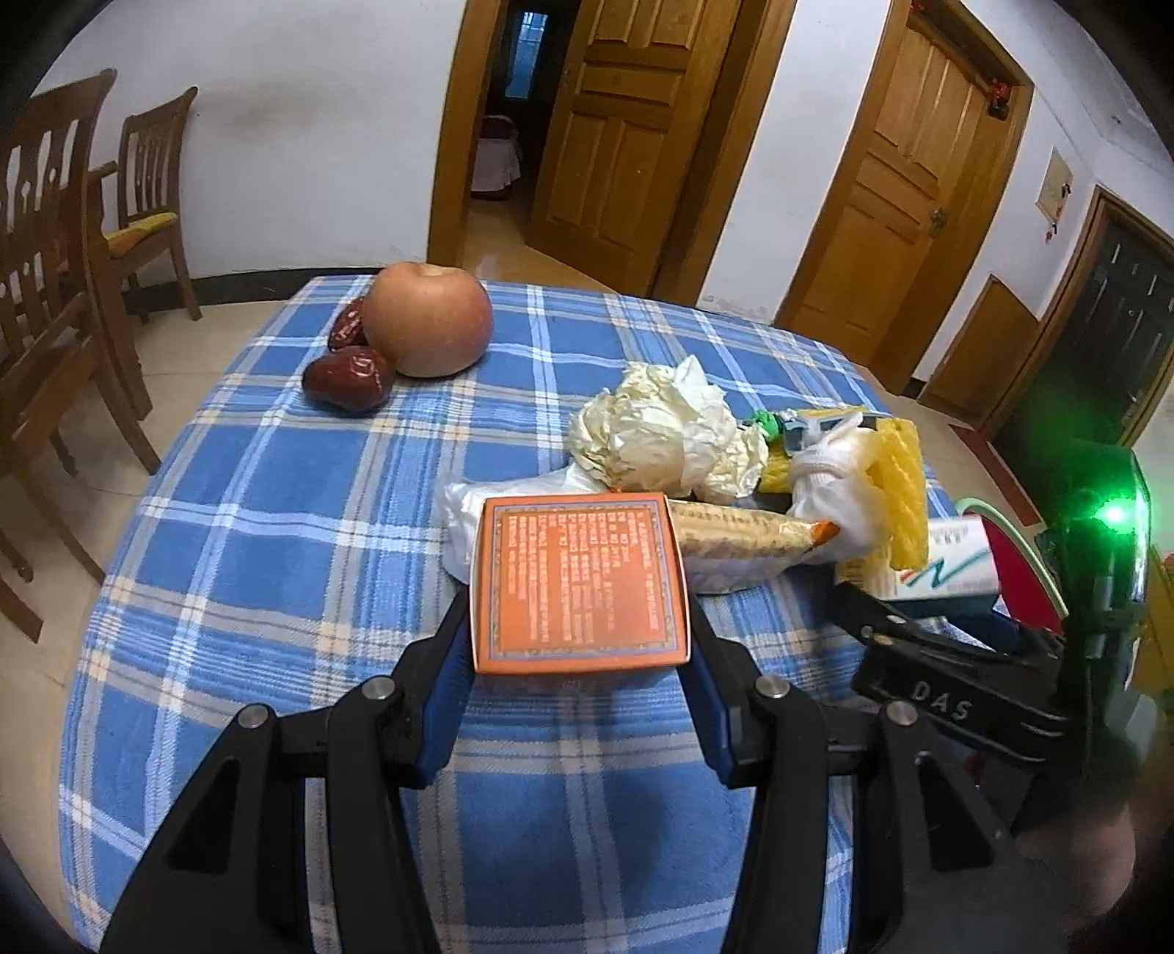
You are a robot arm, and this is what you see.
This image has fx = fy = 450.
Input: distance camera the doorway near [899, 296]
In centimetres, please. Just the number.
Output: 174.1
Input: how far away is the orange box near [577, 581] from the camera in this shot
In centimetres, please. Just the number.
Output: 10.2
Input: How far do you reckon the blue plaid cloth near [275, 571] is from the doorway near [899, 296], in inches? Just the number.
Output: 101.3
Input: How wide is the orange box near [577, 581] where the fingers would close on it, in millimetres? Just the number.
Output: 49
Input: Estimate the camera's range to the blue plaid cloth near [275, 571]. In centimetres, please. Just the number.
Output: 14.7
